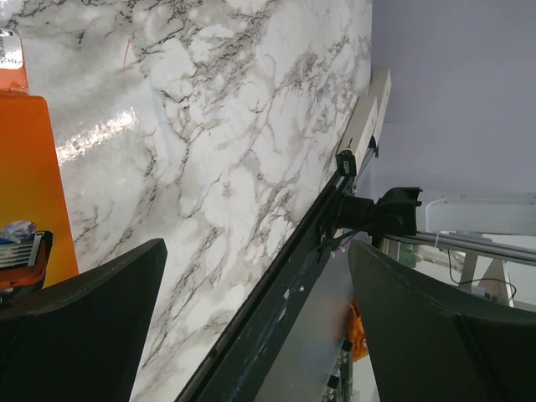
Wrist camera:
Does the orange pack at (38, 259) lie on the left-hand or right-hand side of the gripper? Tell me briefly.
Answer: Relative to the gripper, the orange pack at (38, 259) is on the left.
